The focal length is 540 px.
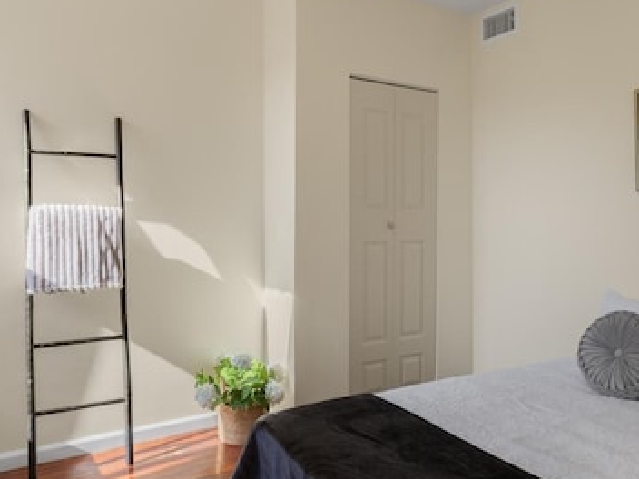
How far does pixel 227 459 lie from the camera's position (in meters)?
2.84

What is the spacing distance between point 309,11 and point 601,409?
96.5 inches

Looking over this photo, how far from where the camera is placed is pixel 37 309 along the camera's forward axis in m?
2.71

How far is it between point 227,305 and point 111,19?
1.74 meters

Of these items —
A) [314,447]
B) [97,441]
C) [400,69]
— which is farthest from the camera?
[400,69]

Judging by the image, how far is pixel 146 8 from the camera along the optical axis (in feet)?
9.70

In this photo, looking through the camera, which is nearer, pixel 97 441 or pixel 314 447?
pixel 314 447

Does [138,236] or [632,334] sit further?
[138,236]

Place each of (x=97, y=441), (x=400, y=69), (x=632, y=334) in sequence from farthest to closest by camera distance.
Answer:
(x=400, y=69), (x=97, y=441), (x=632, y=334)

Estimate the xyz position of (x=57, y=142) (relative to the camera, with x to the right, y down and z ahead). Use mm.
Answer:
(-1350, -502, 2736)

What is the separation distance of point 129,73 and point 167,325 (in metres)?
1.42

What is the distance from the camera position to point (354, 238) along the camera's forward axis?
3306 mm

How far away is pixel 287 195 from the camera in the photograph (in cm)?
313

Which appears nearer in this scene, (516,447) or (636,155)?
(516,447)

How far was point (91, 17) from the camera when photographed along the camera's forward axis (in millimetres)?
2805

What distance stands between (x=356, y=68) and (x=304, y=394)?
1946 millimetres

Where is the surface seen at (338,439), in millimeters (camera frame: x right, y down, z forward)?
(64, 694, 1906)

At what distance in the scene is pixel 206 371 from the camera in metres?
3.19

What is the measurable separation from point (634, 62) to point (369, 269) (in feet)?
5.97

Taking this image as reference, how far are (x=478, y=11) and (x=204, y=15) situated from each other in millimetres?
1846

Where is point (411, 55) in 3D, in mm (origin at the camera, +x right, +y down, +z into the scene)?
(584, -1185, 3445)

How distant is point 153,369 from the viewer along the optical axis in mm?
3040

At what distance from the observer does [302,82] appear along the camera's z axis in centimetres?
305
